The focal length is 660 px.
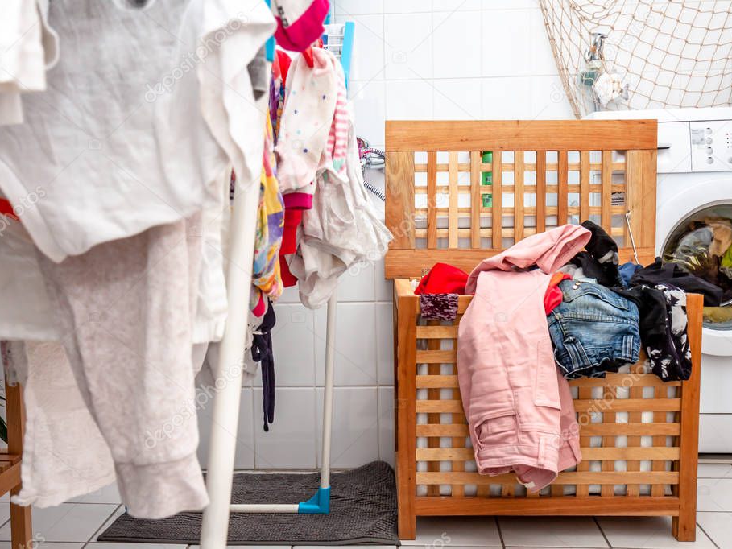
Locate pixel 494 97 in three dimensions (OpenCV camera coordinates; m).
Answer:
(0.44, -0.61, 2.28)

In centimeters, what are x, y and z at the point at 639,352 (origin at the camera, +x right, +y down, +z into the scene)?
(66, 19, 160)

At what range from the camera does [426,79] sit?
2273 mm

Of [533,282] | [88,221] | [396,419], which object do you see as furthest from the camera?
[396,419]

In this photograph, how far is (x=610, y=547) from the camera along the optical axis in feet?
5.34

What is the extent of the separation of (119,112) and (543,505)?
4.83 ft

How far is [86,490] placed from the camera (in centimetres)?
75

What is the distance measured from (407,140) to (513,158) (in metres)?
0.34

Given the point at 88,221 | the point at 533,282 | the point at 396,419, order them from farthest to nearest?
the point at 396,419
the point at 533,282
the point at 88,221

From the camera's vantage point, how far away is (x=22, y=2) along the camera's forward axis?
1.66 feet

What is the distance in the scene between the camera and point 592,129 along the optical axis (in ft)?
6.83

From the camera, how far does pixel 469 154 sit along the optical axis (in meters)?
2.13

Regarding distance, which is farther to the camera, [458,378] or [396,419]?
[396,419]

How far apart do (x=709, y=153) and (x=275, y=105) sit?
1523mm

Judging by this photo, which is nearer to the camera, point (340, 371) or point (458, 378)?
point (458, 378)

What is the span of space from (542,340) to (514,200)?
0.72m

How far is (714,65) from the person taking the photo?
232 centimetres

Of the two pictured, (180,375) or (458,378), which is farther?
(458,378)

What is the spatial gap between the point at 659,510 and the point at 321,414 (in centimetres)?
108

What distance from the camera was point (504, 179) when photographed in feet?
7.04

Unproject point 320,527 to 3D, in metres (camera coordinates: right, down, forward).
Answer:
(-0.12, 0.68, 1.77)

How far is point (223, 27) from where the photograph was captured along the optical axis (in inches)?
21.4

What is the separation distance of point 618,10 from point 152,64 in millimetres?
2140
